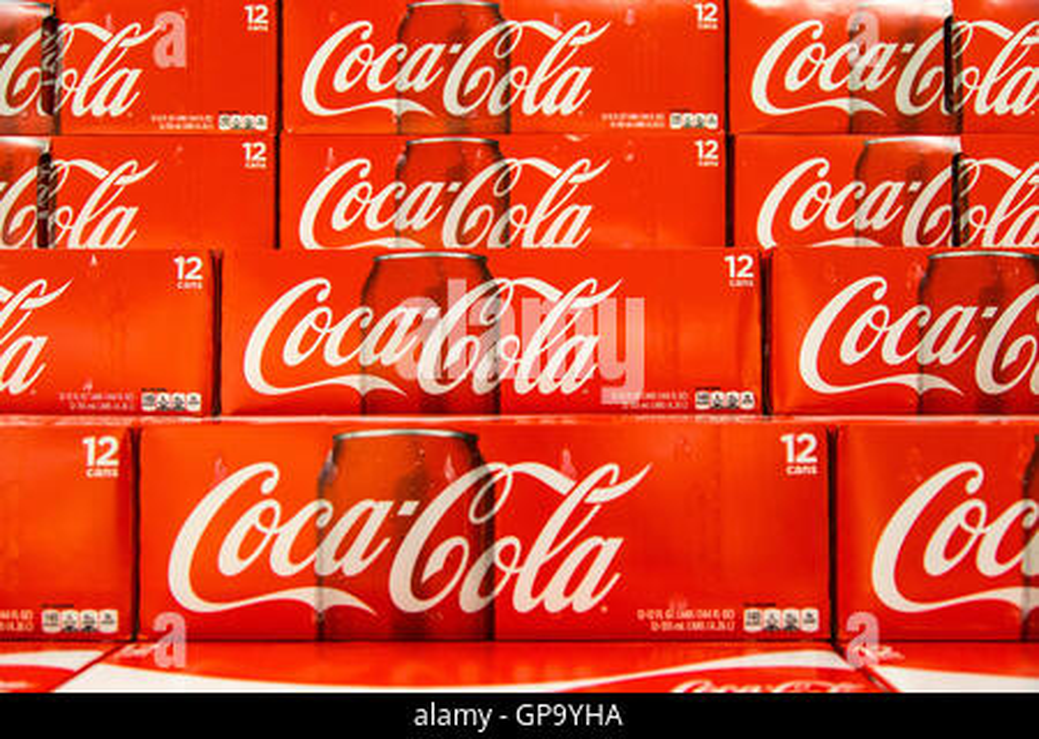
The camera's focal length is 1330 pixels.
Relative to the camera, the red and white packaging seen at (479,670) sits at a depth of 661 millimeters.
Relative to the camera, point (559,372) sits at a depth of 785 millimeters.
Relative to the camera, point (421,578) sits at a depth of 700 millimeters.
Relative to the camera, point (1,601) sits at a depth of 706 millimeters.
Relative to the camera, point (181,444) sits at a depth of 711 millimeters.
